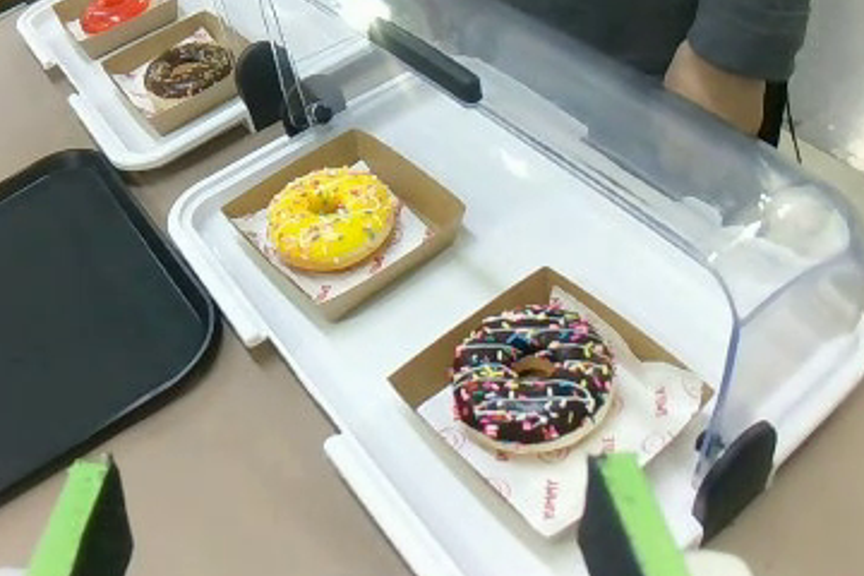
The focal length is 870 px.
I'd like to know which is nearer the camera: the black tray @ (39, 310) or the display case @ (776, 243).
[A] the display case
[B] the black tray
[A] the display case
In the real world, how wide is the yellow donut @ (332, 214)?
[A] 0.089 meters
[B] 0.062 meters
[A] 0.089 meters
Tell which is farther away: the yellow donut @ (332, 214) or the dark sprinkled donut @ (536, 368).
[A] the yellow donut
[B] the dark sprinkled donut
[A] the yellow donut
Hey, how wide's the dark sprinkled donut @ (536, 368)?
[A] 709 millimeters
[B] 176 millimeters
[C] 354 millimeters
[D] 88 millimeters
[D] 88 millimeters
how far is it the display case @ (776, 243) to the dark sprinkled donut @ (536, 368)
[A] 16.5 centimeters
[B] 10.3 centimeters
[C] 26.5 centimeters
[A] 16.5 centimeters
